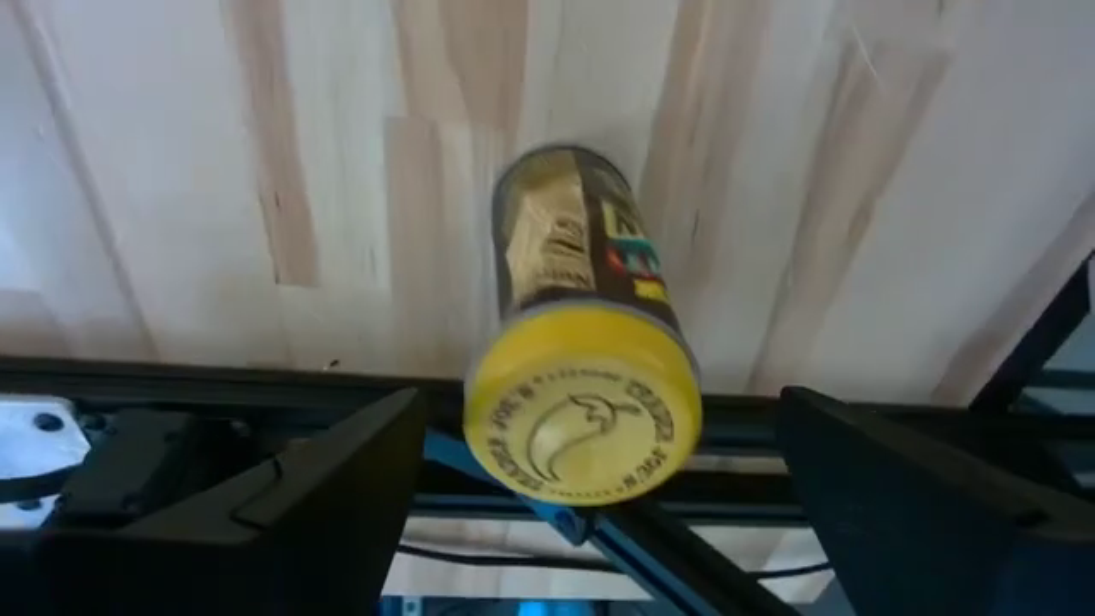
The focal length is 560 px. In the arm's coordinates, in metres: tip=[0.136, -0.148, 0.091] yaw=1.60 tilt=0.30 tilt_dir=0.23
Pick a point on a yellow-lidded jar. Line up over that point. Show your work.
Yellow-lidded jar: at (580, 370)
Spot straight below the gripper: (603, 409)
Error right in the image ≈ -0.005 m
Error up in the image ≈ 0.010 m
Image right, in the arm's axes = (cos(yaw), sin(yaw)) = (cos(1.60), sin(1.60)) = (-0.029, 1.000)
Image up, in the arm's axes = (-sin(yaw), cos(yaw)) = (-1.000, -0.029)
Move = error right × image right + error up × image up = -0.005 × (-0.029, 1.000) + 0.010 × (-1.000, -0.029) = (-0.010, -0.005) m
New position = tip + move = (0.136, -0.148) + (-0.010, -0.005) = (0.126, -0.153) m
Length of the move = √((-0.010)² + (-0.005)²) = 0.011 m
Already lined up (within 0.02 m)? 0.011 < 0.02, so yes
